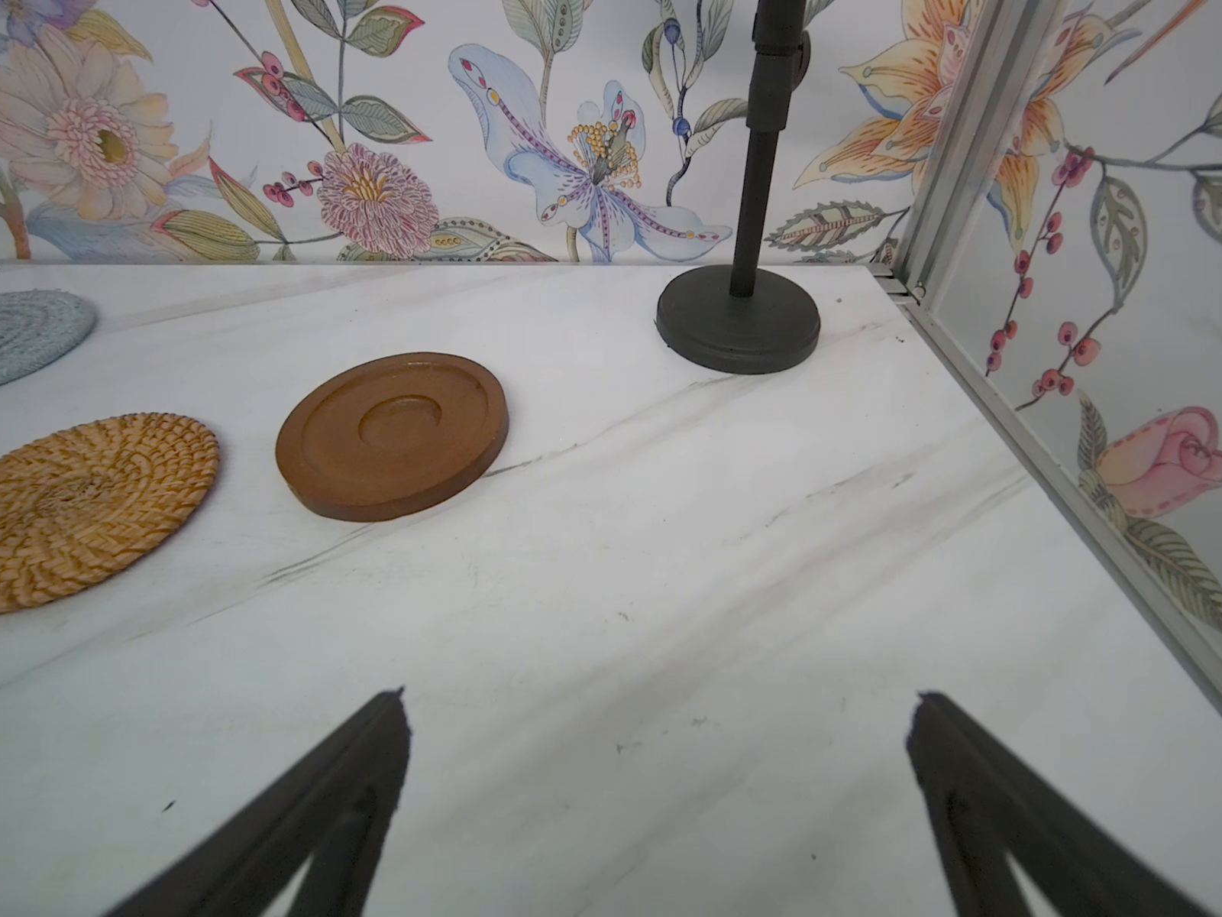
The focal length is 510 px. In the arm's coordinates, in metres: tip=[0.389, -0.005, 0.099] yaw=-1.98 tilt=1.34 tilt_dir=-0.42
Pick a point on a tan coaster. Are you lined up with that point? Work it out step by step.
Tan coaster: pixel (56, 517)
Where the gripper would land if lowered straight down: (648, 865)
Gap right in the image ≈ -0.255 m
Gap up in the image ≈ 0.104 m
Image right, in the arm's axes = (cos(yaw), sin(yaw)) = (cos(-1.98), sin(-1.98)) = (-0.398, -0.917)
Image up, in the arm's axes = (-sin(yaw), cos(yaw)) = (0.917, -0.398)
Move = gap right × image right + gap up × image up = -0.255 × (-0.398, -0.917) + 0.104 × (0.917, -0.398) = (0.197, 0.192) m
New position = tip + move = (0.389, -0.005) + (0.197, 0.192) = (0.586, 0.187) m
Distance to move = √(0.197² + 0.192²) = 0.275 m
Lined up (within 0.02 m)? 0.275 ≥ 0.02, so no
